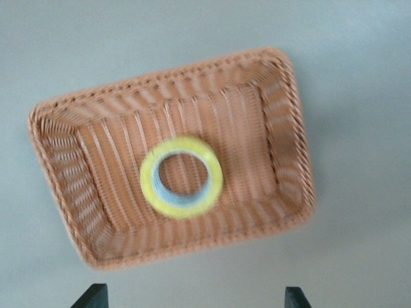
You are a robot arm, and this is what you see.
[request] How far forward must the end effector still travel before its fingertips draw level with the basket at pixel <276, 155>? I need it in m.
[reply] 0.294 m
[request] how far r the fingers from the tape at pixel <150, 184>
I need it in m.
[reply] 0.270 m
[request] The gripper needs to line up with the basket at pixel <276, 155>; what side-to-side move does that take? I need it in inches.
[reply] 3.9 in right
